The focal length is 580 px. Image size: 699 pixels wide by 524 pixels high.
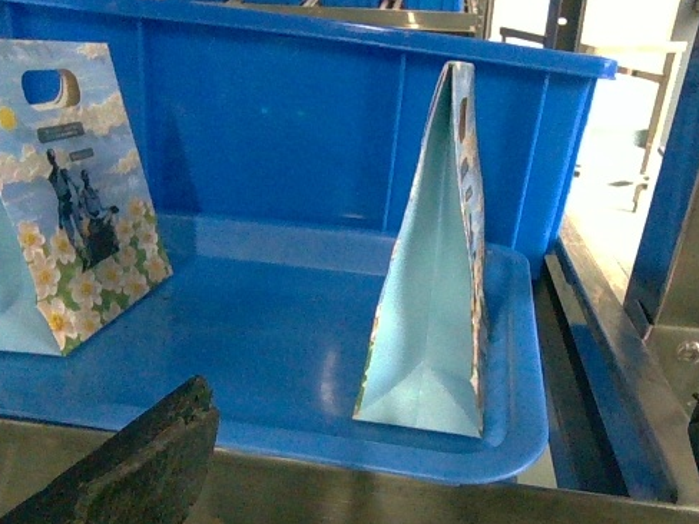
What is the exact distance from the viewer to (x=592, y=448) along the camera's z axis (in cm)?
28.3

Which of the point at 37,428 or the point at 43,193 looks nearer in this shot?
the point at 37,428

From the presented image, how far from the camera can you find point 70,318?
1.051 feet

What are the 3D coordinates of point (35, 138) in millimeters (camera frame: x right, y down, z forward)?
(-160, -63, 308)

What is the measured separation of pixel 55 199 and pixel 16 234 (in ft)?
0.110

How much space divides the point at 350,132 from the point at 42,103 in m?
0.194

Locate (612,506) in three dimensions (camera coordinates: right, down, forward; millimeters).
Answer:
(90, 84, 187)

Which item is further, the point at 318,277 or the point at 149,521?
the point at 318,277

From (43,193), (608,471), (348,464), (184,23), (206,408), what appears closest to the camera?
(206,408)

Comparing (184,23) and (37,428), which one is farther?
(184,23)

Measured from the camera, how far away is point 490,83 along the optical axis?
393 millimetres

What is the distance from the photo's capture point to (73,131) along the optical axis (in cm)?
33.6

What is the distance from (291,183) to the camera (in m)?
0.448

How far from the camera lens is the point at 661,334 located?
29.3cm

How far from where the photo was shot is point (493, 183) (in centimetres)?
42.0

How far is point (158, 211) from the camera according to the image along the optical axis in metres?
0.475

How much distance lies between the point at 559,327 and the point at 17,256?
0.331 m

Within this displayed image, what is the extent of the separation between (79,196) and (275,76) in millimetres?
160

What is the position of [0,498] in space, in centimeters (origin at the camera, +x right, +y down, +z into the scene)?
(-13.7, 9.4, 23.9)

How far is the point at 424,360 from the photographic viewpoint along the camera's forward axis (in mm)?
272

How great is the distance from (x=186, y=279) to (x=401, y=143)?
18.2 cm

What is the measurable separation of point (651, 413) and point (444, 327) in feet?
0.319

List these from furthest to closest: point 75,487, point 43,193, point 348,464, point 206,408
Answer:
point 43,193, point 348,464, point 206,408, point 75,487
